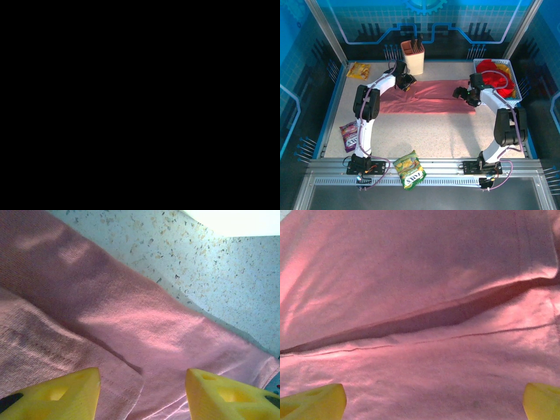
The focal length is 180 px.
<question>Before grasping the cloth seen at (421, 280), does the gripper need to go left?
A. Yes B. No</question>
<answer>A</answer>
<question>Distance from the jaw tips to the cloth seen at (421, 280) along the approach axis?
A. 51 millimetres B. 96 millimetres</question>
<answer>B</answer>
